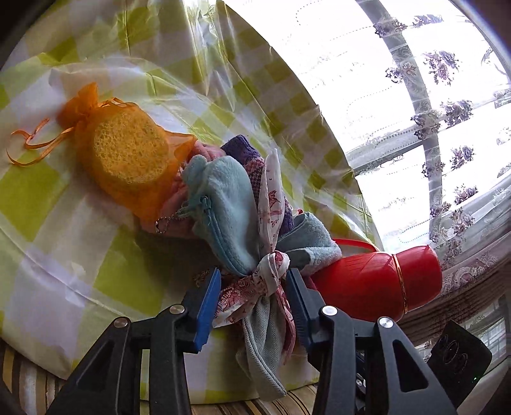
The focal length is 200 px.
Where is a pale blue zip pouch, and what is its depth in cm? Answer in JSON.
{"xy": [224, 204], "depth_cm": 13.2}
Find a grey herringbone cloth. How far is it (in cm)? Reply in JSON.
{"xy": [265, 348], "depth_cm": 16.5}
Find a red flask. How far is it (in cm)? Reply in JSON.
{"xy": [377, 287], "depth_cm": 19.3}
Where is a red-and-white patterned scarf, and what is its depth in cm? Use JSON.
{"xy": [268, 281], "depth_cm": 16.0}
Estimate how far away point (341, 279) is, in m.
0.226
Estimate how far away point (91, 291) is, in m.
0.092
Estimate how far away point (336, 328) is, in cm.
6.4
